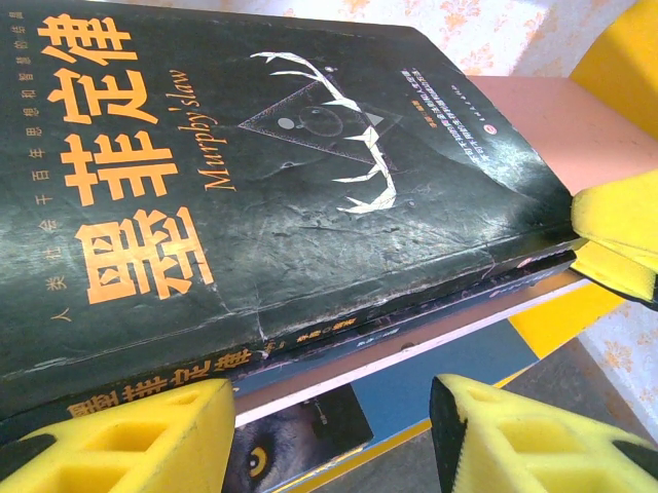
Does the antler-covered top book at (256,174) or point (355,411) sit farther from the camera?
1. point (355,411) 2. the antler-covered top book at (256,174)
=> 1
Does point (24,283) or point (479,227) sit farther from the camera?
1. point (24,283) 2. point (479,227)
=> 2
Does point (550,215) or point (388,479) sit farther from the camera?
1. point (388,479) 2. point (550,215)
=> 1
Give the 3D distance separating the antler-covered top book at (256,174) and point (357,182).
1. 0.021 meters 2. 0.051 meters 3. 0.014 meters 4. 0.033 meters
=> 4
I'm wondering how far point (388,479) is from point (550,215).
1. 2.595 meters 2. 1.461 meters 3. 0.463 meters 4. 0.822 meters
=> 3
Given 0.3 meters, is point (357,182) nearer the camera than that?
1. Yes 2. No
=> 1
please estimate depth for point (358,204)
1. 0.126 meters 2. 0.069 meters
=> 1
